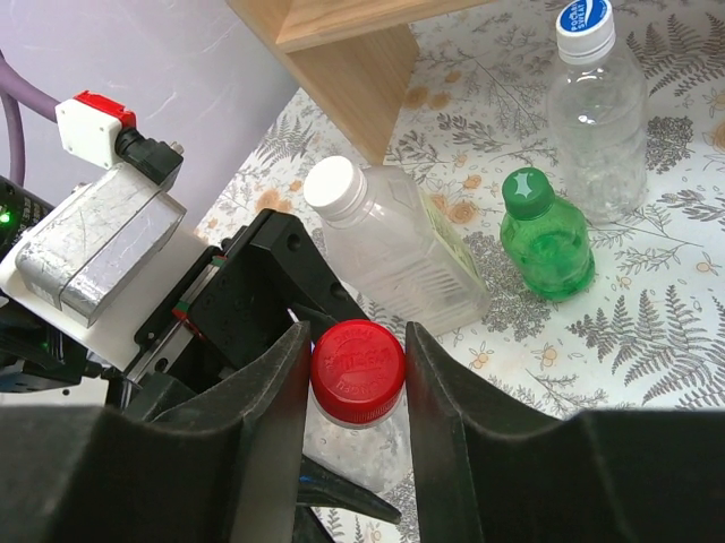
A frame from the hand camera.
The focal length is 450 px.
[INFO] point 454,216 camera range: 50.0 centimetres
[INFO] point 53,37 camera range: 55.3 centimetres
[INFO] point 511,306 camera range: 43.0 centimetres
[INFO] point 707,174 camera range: 38.4 centimetres
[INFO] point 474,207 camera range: 49.3 centimetres
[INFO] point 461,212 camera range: 49.8 centimetres
